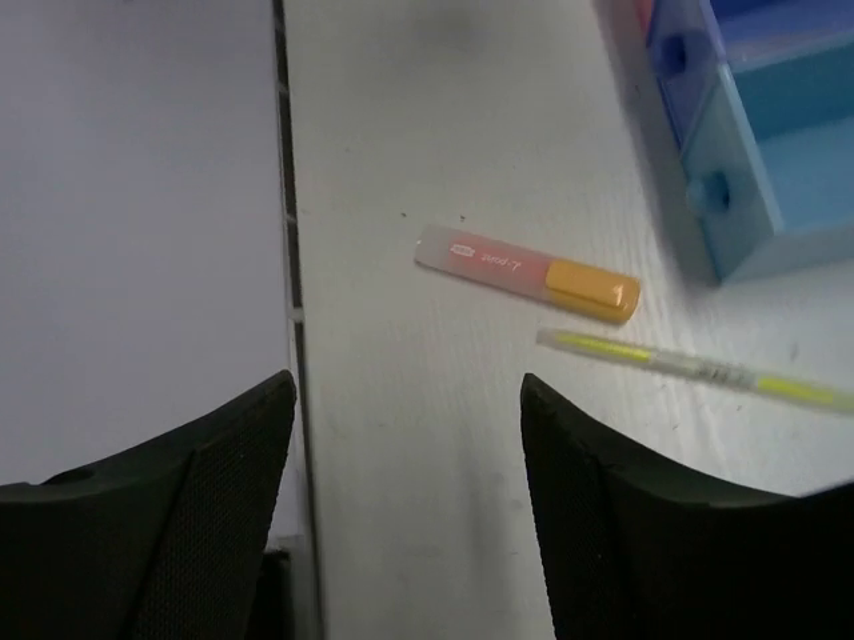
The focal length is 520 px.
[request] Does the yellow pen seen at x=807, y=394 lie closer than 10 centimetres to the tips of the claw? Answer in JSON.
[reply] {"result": false}
